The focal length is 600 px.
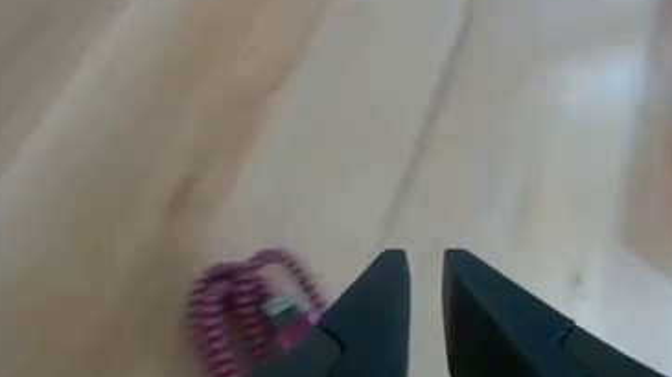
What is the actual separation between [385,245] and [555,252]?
0.07 m

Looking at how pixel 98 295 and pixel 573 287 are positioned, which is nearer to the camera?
pixel 98 295

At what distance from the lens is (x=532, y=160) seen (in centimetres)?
20.7

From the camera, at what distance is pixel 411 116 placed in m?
0.18

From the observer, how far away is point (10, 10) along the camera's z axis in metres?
0.14

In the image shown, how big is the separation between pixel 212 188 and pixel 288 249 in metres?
0.03

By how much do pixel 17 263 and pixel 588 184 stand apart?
0.609 ft

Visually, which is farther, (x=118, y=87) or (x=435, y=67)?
(x=435, y=67)

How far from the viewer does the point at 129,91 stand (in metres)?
0.14

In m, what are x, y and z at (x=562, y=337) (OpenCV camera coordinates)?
(0.027, 0.018, 0.070)

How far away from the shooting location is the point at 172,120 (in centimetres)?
14.8

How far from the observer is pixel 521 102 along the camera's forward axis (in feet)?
0.69

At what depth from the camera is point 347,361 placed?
6.5cm

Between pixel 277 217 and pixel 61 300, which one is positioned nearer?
pixel 61 300

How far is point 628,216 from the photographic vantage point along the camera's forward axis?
0.745 ft

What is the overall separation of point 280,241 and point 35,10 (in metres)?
0.08

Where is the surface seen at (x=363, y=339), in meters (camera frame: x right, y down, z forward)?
(0.003, 0.018, 0.071)
